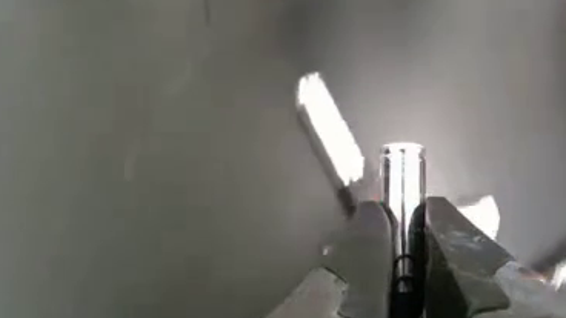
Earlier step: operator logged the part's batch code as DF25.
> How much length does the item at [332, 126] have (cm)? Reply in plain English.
close to 3.9 cm
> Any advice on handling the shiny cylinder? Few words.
Grip gently, it may slip
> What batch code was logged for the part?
Batch code DF25
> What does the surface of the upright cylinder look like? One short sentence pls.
It's shiny, with bright and dark streaks running along its length.
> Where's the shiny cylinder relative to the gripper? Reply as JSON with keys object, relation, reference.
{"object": "shiny cylinder", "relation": "between", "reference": "gripper jaws"}
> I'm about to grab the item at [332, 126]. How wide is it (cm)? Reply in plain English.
I'd estimate 1.3 cm.
